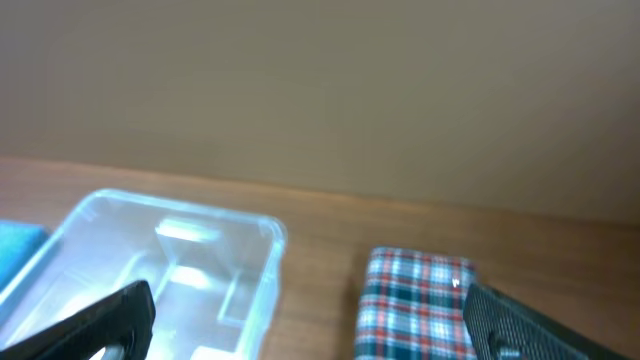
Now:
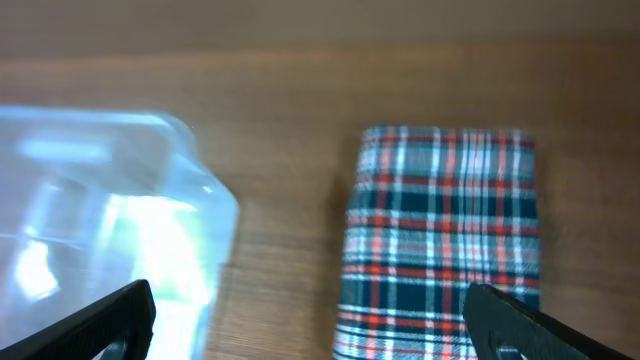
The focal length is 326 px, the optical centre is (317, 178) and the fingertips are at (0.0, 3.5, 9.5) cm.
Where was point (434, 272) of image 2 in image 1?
[416, 340]
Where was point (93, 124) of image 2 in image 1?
[216, 218]
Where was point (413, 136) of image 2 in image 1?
[403, 254]
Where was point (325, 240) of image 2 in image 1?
[340, 320]
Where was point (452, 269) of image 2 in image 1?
[427, 339]
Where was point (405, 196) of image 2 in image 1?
[398, 290]
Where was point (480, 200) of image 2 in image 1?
[443, 297]
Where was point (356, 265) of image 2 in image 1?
[366, 332]
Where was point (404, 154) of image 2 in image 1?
[397, 265]
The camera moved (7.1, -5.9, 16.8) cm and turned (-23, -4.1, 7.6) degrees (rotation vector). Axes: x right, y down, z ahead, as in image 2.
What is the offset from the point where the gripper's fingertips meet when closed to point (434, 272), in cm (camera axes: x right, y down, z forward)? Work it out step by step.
Match in image 1: (416, 340)
Lens distortion: small
Corrected for the turn = (416, 340) rotated by (23, 4.1, -7.6) degrees = (442, 185)
Parallax in y = 185 - 272 = -87 px
Pixels from centre = 185 - 178 = 7 px
Depth = (focal length * move down - pixels from centre * move ahead) / parallax = (326 * (-5.9) - 7 * 16.8) / (-87) = (-1923.4 - 117.6) / (-87) = -2041 / (-87) = 23.5 cm
Right of the camera = (x - centre x) * depth / focal length = (434 - 317) * 23.5 / 326 = 8.4 cm
Down from the camera = (y - centre y) * depth / focal length = (272 - 178) * 23.5 / 326 = 6.8 cm
Offset = (right, down, depth) - fingertips = (8.4, 6.8, 23.5) - (0.0, 3.5, 9.5) = (8.4, 3.3, 14.0) cm
Between the fingers? no
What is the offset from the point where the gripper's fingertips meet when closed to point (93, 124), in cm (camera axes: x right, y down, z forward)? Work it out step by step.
Match in image 1: (216, 218)
Lens distortion: small
Corrected for the turn = (216, 218) rotated by (23, 4.1, -7.6) degrees = (237, 97)
Parallax in x = 237 - 93 = 144 px
Pixels from centre = 237 - 317 = -80 px
Depth = (focal length * move right - pixels from centre * move ahead) / parallax = (326 * 7.1 - (-80) * 16.8) / 144 = (2314.6 - (-1344)) / 144 = 3658.6 / 144 = 25.4 cm
Right of the camera ≈ -17.7 cm
Down from the camera ≈ -4.3 cm
Offset = (right, down, depth) - fingertips = (-17.7, -4.3, 25.4) - (0.0, 3.5, 9.5) = (-17.7, -7.8, 15.9) cm
Between the fingers? no
